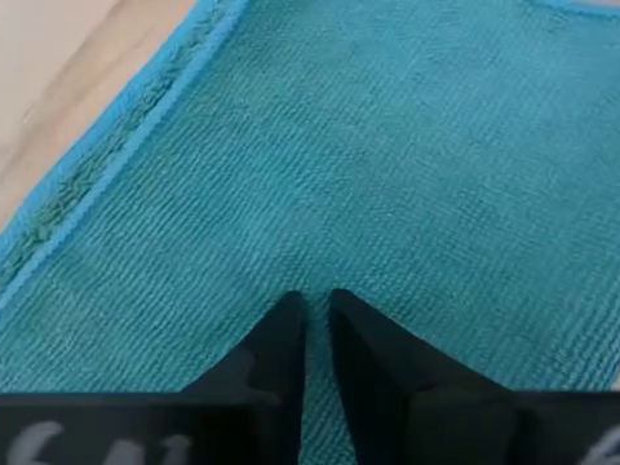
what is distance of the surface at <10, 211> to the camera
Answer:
11.4 cm
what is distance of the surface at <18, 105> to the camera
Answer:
12.3 cm
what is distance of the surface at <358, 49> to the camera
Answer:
12.7 cm
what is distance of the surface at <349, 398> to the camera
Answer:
8.7 cm
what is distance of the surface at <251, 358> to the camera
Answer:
6.8 cm
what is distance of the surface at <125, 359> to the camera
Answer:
10.3 cm
